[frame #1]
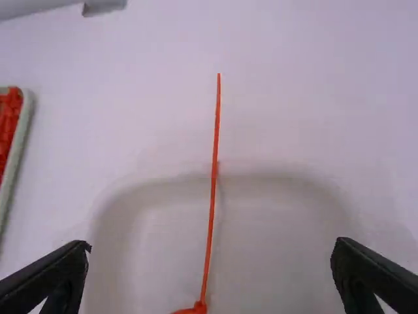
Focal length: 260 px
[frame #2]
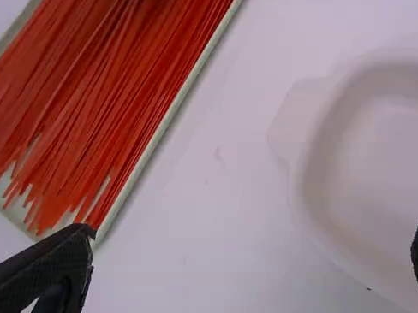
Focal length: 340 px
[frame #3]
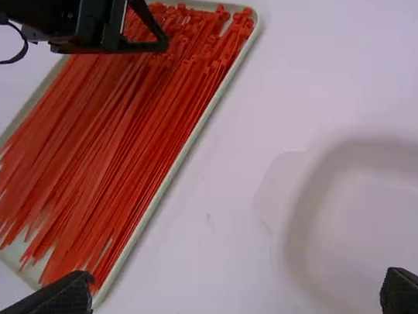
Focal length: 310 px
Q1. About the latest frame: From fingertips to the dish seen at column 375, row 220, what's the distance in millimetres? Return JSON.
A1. {"estimate_mm": 173}

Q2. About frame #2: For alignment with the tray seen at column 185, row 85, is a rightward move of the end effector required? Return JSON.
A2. {"estimate": false}

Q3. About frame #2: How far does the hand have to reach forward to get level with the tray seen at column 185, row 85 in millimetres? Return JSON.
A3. {"estimate_mm": 203}

